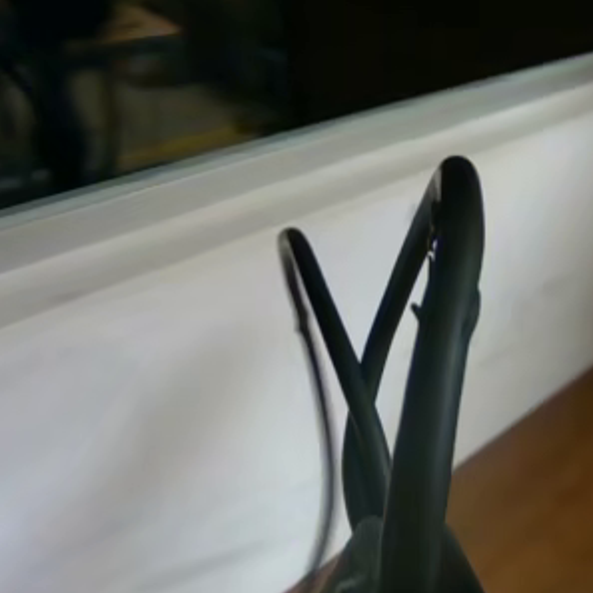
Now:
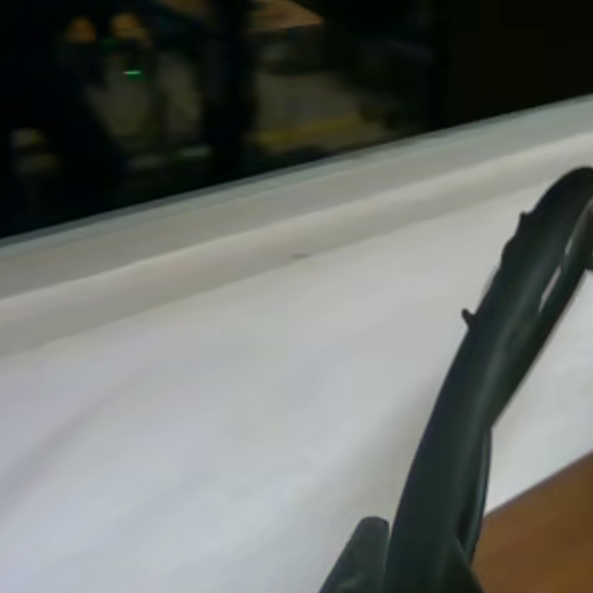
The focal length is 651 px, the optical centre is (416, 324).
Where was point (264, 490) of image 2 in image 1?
[79, 555]
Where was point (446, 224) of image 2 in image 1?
[257, 243]
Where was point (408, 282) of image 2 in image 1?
[221, 309]
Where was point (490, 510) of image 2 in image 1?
hidden
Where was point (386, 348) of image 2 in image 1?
[206, 383]
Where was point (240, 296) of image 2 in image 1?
[4, 344]
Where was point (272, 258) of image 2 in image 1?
[42, 297]
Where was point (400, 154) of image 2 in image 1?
[201, 170]
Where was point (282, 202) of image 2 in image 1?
[55, 231]
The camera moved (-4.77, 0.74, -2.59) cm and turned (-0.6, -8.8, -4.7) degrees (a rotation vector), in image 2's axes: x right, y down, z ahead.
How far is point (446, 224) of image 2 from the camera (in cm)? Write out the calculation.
Same point in image 1: (257, 243)
Lens distortion: small
Corrected for the turn = (257, 243) rotated by (0.6, 8.8, 4.7) degrees = (367, 230)
Shift in x = 367 - 446 = -79 px
Pixels from centre = 367 - 416 = -49 px
Depth = (focal length · move right - pixels from centre · move ahead) / shift = (651 · (-4.77) - (-49) · (-2.59)) / (-79) = (-3105.27 - 126.91) / (-79) = -3232.18 / (-79) = 40.9 cm
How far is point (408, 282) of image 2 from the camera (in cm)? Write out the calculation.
Same point in image 1: (221, 309)
Lens distortion: small
Corrected for the turn = (221, 309) rotated by (0.6, 8.8, 4.7) degrees = (328, 291)
Shift in x = 328 - 408 = -80 px
Pixels from centre = 328 - 416 = -88 px
Depth = (focal length · move right - pixels from centre · move ahead) / shift = (651 · (-4.77) - (-88) · (-2.59)) / (-80) = (-3105.27 - 227.92) / (-80) = -3333.19 / (-80) = 41.7 cm
